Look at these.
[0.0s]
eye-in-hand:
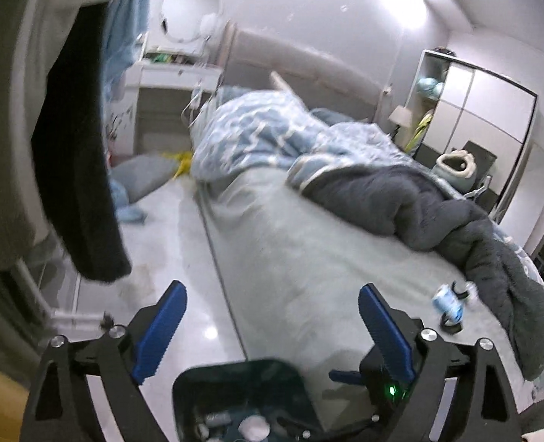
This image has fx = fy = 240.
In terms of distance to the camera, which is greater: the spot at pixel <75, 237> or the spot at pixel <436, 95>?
The spot at pixel <436, 95>.
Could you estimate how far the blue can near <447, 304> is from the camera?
Approximately 318 mm.
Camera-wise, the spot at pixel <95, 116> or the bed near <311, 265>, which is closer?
The spot at pixel <95, 116>.
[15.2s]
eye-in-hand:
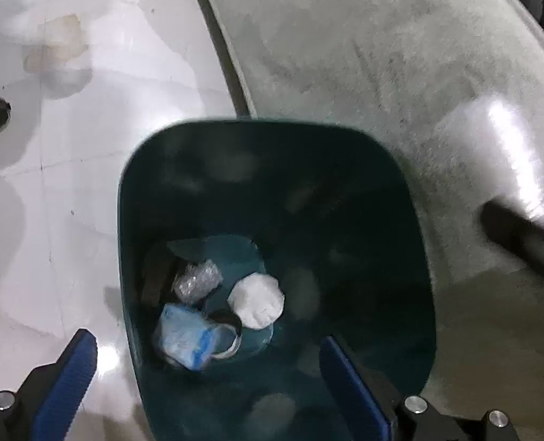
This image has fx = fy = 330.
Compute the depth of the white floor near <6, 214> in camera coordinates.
Approximately 356 mm.
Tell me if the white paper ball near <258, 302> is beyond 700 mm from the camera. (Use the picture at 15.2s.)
No.
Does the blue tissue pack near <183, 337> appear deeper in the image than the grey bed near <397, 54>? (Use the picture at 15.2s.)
Yes.
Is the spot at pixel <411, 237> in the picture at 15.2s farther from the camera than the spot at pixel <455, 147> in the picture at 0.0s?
No.
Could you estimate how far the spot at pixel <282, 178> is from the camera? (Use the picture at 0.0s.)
Approximately 613 mm.
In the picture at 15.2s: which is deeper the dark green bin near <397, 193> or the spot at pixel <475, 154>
The dark green bin near <397, 193>.
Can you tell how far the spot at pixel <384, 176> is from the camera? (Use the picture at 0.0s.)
Approximately 498 mm.
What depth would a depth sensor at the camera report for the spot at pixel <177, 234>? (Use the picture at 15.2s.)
Approximately 414 mm.
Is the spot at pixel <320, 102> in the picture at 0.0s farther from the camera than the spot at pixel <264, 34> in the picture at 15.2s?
Yes.
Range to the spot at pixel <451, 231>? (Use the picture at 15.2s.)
Approximately 223 mm.
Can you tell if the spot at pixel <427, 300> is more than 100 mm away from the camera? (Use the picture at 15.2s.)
Yes.
